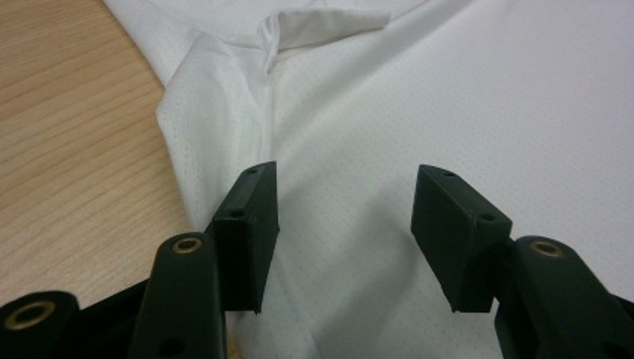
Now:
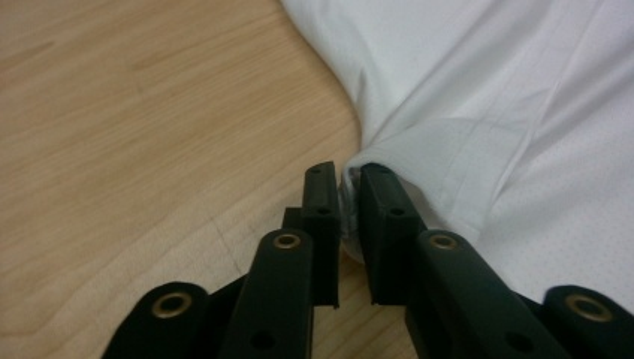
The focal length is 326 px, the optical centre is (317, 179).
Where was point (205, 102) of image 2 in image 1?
out of view
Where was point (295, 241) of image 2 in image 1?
on the gripper
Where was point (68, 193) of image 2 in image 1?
out of view
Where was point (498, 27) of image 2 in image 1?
out of view
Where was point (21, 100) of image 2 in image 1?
out of view
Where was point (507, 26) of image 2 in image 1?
out of view
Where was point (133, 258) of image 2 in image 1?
out of view
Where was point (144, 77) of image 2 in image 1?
out of view
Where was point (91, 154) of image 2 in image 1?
out of view
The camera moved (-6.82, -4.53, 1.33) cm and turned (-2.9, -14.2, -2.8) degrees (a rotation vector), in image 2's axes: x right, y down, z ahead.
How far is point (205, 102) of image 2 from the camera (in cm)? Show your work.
Same point in image 1: out of view, so can't triangulate
Depth ≈ 15.8 cm
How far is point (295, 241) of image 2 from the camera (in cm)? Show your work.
Same point in image 1: it moves with the camera, so can't triangulate
Depth ≈ 7.3 cm
